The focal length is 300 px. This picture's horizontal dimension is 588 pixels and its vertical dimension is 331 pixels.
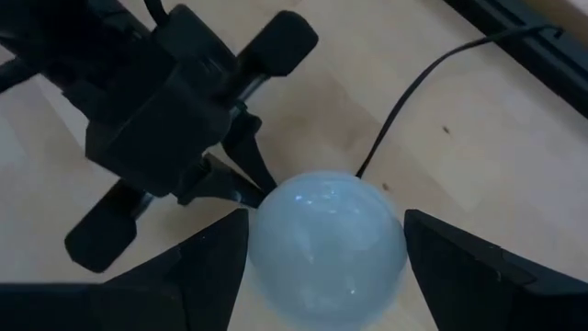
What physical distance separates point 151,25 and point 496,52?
1.058 ft

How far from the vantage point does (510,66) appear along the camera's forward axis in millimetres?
260

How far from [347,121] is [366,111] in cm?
1.9

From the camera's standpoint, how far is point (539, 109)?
251mm

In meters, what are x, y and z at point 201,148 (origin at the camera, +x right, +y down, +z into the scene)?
(-0.040, -0.008, 0.125)

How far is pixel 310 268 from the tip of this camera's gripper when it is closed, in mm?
19

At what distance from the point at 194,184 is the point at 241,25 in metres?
0.180

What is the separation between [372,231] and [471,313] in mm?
38

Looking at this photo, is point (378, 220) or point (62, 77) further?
point (62, 77)

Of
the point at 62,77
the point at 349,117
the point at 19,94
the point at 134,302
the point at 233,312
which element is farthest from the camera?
the point at 19,94

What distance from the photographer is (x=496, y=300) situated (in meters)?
0.063

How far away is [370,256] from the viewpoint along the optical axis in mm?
100

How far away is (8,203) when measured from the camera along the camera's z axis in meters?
0.266

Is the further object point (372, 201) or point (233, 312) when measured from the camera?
point (233, 312)

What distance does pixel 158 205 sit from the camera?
25.5 cm

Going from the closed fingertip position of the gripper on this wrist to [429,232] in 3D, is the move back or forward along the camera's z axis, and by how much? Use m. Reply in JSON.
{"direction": "back", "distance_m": 0.022}

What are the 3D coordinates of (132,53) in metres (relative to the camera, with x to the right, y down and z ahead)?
(-0.081, -0.056, 0.147)

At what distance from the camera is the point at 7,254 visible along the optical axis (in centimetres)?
25.6

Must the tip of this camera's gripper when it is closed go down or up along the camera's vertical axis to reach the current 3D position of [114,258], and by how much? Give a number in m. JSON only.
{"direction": "down", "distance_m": 0.034}

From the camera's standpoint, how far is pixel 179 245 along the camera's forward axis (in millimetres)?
75

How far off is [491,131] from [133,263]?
31.9 centimetres

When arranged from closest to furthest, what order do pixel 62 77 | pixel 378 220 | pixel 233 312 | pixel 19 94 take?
pixel 378 220, pixel 62 77, pixel 233 312, pixel 19 94

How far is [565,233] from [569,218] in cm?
1.2

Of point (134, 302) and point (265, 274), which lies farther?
point (265, 274)

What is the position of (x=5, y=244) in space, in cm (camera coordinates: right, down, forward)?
(-25.3, 6.7, 25.8)

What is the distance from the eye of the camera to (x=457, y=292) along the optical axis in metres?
0.075

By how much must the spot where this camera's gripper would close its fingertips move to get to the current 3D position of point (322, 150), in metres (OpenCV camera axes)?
(0.012, -0.033, 0.147)
